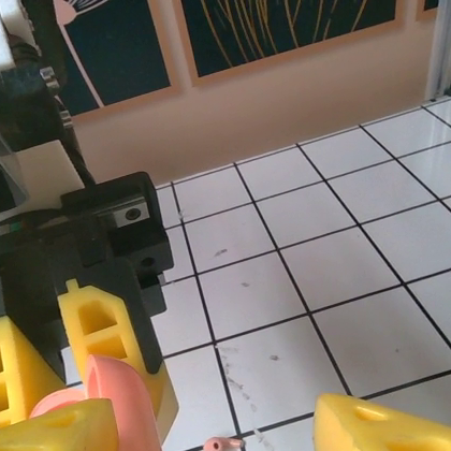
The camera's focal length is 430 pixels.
For the TCP to reach the pink earbud, what translation is needed in the TCP frame? Report lengths in cm.
=> right by 0.7 centimetres; down by 21.5 centimetres; forward by 17.1 centimetres
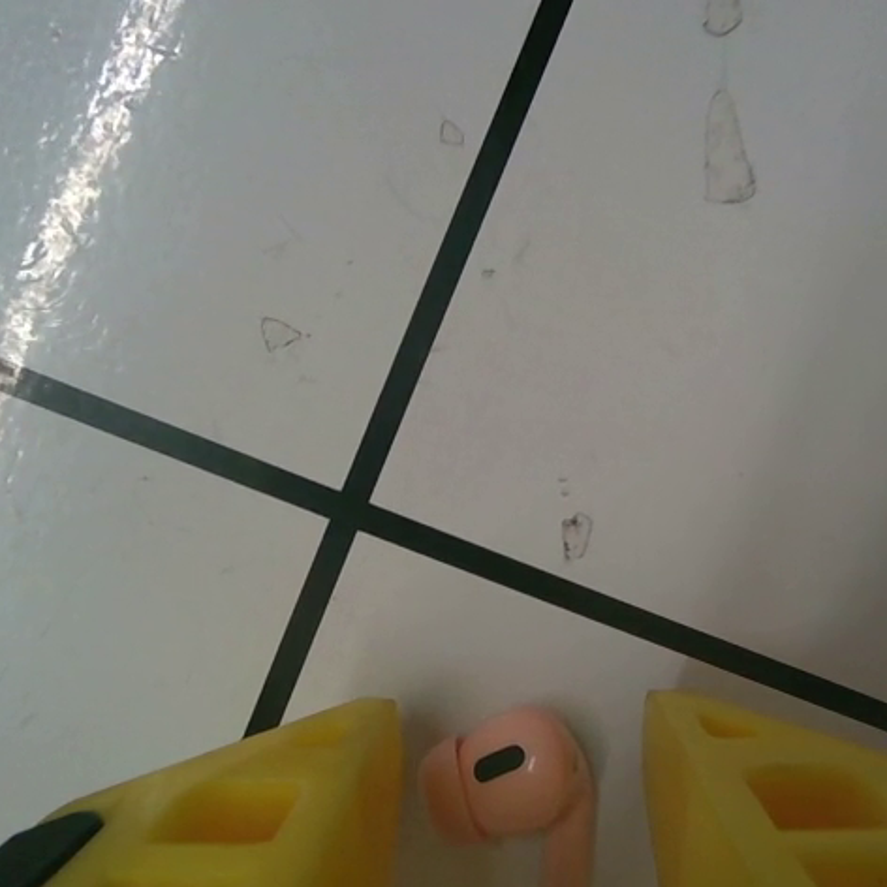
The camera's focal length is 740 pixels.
For the TCP to reach the tiny pink stemmed plastic earbud, what translation is needed in the TCP frame? Report lengths in cm.
=> left by 0.1 centimetres; down by 0.6 centimetres; back by 0.2 centimetres
